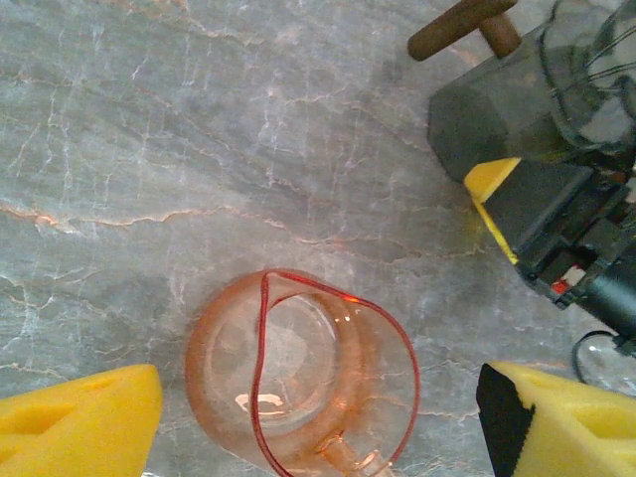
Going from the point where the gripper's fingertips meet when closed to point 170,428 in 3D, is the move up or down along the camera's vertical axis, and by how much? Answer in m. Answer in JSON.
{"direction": "down", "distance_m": 0.065}

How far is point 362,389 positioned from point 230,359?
8.9cm

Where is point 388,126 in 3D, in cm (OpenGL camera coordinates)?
(5.5, 8.3, -28.7)

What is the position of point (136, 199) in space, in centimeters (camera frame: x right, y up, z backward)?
(-9.6, 2.2, -21.2)

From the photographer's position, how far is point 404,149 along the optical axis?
290 mm

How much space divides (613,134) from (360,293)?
169 millimetres

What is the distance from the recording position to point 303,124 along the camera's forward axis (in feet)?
0.849

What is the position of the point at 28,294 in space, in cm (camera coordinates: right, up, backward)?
(-13.8, -2.7, -18.8)

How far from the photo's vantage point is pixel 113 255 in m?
0.204

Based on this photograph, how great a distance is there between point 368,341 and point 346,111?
0.158 m

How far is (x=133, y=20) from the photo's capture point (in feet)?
0.735

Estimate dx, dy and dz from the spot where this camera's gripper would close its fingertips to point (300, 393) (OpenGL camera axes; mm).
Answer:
(-9, -58, -141)

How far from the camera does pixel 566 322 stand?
337 millimetres

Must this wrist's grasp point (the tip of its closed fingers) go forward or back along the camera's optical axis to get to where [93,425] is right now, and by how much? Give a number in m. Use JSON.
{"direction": "back", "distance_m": 0.024}

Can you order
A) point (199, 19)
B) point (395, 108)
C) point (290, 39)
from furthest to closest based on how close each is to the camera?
point (395, 108)
point (290, 39)
point (199, 19)

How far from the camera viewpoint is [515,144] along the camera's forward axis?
0.247 meters

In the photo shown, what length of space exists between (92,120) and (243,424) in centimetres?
18.7

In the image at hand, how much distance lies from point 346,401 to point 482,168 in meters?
0.176

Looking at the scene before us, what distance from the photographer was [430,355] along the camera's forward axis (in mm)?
276

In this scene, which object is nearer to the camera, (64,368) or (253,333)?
(64,368)

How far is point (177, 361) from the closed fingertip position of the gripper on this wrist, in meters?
0.142

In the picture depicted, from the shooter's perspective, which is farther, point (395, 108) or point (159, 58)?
point (395, 108)

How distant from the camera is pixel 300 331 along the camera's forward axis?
24.0cm

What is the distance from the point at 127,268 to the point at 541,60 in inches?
9.79

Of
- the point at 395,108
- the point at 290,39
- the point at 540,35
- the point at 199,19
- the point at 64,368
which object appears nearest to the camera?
the point at 64,368

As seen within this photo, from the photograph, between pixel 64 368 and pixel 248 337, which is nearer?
pixel 64 368

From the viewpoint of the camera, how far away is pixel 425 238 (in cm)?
28.8
